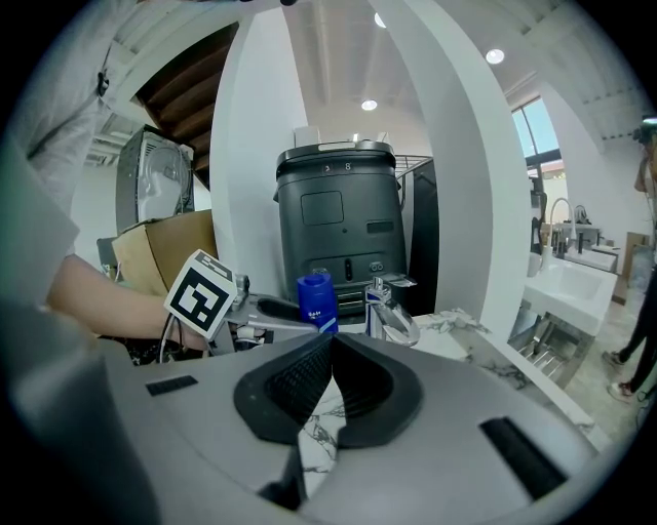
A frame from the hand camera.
Distance of pixel (442, 347) from the lens? Reply in plain English.
Close to 26.2 cm.
What distance is pixel (232, 275) from the camera at? Reply in plain English.
It's about 18.3 cm away.
Distance of pixel (374, 123) relative to pixel (378, 295)? Reply in plain English.
Close to 611.0 cm.
Guess how far pixel (378, 295) is from the lens. Reply in plain English.
Estimated at 22.5 cm.
For this image, is pixel (374, 123) less than 1000 cm away from the camera?
Yes
Estimate depth: pixel (355, 223). Reply in plain English.
Pixel (355, 223) sits about 58.4 cm away.
Using depth, how far is pixel (442, 347) from pixel (374, 187)? Reply in plain English.
Looks like 56.4 cm.
